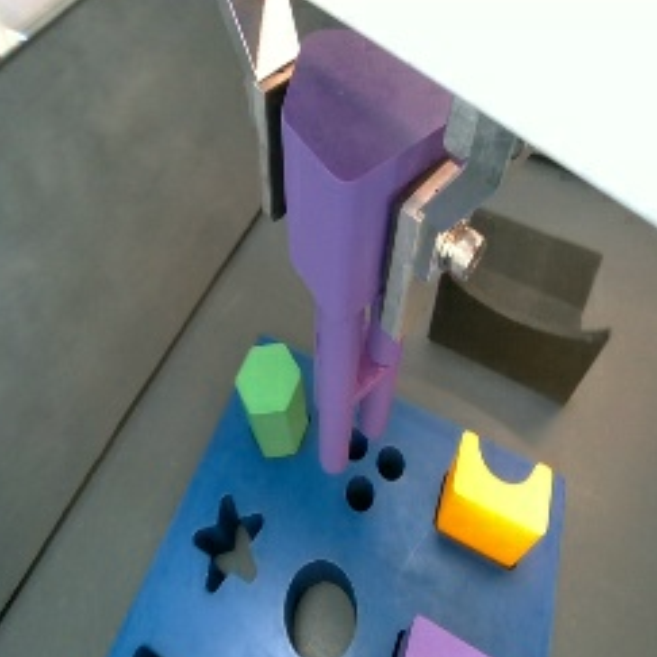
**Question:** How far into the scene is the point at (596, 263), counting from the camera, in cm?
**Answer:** approximately 37.8 cm

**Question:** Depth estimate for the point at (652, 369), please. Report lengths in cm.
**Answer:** approximately 36.5 cm

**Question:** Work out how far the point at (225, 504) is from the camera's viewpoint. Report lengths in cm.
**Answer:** approximately 28.6 cm

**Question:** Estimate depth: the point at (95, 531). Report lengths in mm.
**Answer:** approximately 321 mm

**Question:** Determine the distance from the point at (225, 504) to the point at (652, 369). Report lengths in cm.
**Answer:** approximately 36.0 cm

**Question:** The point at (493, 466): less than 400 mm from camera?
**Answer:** yes

